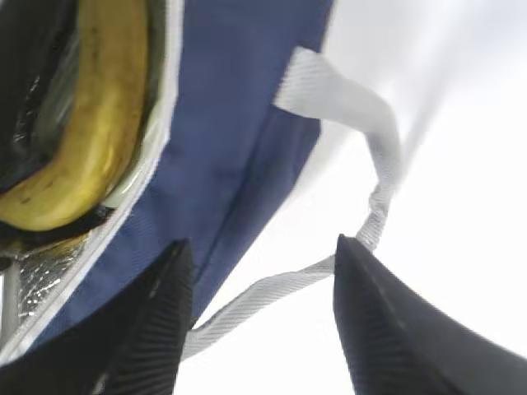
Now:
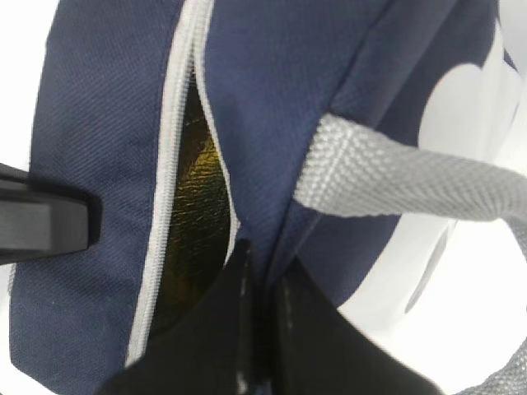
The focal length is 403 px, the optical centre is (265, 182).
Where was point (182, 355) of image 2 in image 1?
on the gripper
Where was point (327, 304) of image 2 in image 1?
on the gripper
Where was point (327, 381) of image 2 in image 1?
on the gripper
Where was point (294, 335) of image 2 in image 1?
on the gripper
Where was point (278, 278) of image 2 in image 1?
on the gripper
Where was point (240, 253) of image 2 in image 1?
on the gripper
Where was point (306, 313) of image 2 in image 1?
on the gripper
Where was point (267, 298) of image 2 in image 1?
on the gripper
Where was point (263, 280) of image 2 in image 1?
on the gripper
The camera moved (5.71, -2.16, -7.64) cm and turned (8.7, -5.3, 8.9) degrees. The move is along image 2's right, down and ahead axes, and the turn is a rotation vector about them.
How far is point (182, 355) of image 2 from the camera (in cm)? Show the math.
Same point in image 1: it moves with the camera, so can't triangulate
Depth by eye ≈ 6.5 cm
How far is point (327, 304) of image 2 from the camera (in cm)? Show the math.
Same point in image 1: it moves with the camera, so can't triangulate
Depth by eye ≈ 8.3 cm
